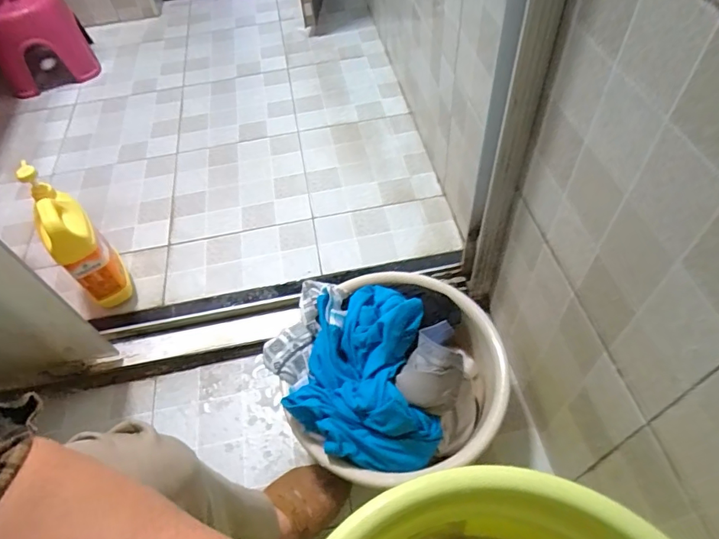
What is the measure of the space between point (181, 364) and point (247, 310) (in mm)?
145

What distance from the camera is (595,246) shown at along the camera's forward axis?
46.3cm

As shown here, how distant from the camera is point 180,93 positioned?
4.241ft

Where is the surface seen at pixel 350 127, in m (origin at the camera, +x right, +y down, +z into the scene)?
(-0.021, -0.349, 1.149)

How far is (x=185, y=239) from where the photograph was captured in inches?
38.41

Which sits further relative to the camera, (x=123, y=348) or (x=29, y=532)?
(x=123, y=348)

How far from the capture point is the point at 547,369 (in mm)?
626

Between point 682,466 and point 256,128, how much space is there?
1.089 m

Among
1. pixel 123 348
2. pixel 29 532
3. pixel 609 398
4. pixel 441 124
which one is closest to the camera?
pixel 29 532

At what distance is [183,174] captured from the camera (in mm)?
1094

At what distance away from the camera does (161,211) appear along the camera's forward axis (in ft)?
3.361

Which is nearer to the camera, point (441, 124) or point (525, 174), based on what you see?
point (525, 174)

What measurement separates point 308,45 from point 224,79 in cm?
25.9

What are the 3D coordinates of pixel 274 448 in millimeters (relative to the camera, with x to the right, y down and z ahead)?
(-132, 278, 724)

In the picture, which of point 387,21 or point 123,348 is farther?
point 387,21

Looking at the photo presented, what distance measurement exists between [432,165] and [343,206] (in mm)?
232

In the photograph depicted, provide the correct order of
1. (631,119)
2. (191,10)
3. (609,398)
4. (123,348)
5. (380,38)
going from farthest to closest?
(191,10) → (380,38) → (123,348) → (609,398) → (631,119)

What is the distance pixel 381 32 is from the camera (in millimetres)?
1377

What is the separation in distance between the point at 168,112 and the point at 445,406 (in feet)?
3.461

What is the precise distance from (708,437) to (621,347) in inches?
4.17

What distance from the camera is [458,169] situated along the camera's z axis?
2.906 ft

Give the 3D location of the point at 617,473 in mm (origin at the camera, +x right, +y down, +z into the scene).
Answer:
(275, 217, 496)

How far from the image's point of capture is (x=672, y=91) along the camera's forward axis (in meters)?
0.327
